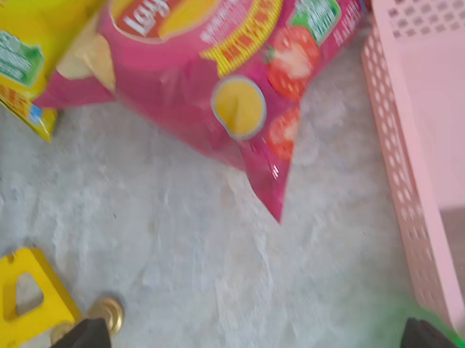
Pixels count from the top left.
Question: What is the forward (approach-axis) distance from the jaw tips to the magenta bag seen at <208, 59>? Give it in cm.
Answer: 16.0

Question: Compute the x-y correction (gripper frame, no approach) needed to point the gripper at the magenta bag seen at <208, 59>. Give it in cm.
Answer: 3.5 to the left and 3.9 up

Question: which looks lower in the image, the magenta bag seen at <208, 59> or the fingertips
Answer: the fingertips

